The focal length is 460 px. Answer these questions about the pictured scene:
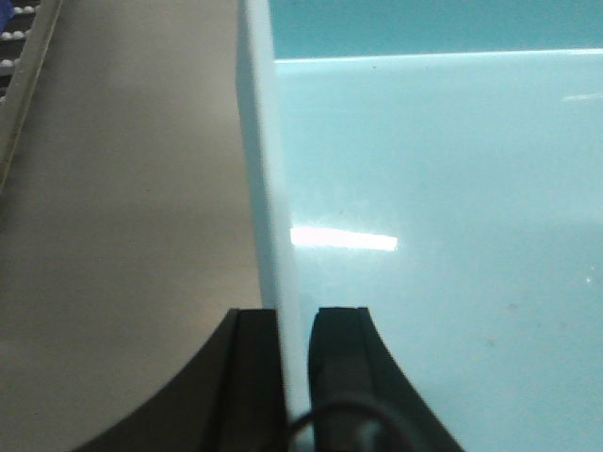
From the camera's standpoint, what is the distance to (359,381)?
80mm

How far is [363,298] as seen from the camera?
6.81 inches

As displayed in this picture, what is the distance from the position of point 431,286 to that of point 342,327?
95 millimetres

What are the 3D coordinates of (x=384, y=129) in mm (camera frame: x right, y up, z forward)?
(42, 34, 206)

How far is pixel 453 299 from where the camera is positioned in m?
0.178

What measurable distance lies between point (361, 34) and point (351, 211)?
7.9 centimetres

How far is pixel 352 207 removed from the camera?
0.618ft

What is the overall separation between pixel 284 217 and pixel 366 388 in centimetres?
3.5

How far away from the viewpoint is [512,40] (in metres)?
0.238

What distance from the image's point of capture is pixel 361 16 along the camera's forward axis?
0.192 meters

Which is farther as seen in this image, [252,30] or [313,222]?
[313,222]

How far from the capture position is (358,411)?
7.4 centimetres

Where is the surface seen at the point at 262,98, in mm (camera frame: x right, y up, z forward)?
(-6, 24, 103)

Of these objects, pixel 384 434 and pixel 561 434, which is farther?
pixel 561 434

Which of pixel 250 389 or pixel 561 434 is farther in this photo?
pixel 561 434

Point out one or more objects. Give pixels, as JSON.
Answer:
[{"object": "floor", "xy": [131, 187]}, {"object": "blue bin", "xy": [444, 170]}]

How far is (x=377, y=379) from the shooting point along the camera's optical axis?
0.080m
